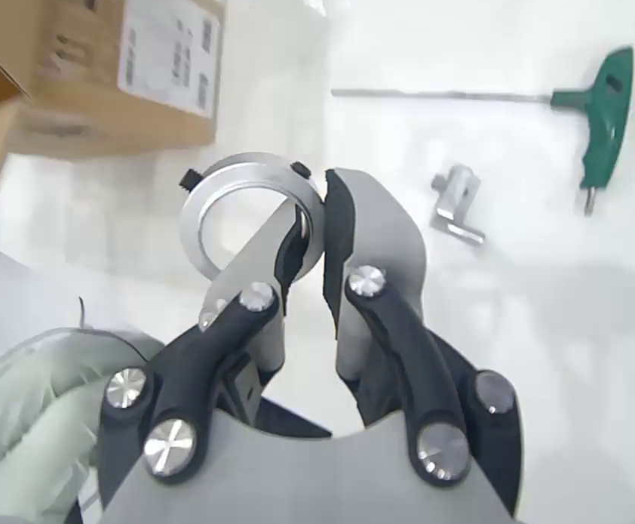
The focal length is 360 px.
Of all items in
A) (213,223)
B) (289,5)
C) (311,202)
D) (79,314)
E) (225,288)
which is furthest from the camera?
(79,314)

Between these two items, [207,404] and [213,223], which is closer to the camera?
[207,404]

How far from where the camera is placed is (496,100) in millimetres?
209

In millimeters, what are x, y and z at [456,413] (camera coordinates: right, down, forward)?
(24, 27, 67)

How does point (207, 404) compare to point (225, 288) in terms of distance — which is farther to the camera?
point (225, 288)

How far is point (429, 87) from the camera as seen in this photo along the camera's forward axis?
22.9 cm

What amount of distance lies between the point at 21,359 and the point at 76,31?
843 mm

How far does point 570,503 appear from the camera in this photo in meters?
0.22

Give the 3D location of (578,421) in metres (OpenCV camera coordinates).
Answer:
(0.149, 0.092, 0.211)

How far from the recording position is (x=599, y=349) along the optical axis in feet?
0.66

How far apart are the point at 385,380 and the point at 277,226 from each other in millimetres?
55

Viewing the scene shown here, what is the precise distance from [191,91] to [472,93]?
0.782ft

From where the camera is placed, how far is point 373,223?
0.10 m

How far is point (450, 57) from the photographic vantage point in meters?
0.22

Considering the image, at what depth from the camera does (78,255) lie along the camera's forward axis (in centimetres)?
48.6

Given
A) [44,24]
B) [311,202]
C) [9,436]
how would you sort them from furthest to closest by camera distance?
[9,436]
[44,24]
[311,202]

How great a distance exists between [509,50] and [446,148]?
2.83 inches

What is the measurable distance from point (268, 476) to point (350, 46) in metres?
0.28

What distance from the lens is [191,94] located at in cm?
30.4

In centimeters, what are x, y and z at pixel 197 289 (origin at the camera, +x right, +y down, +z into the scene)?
(-12.1, 2.6, 36.7)

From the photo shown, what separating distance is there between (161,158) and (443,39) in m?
0.31

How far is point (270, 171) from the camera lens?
0.372 ft

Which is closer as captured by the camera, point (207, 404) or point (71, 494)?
point (207, 404)
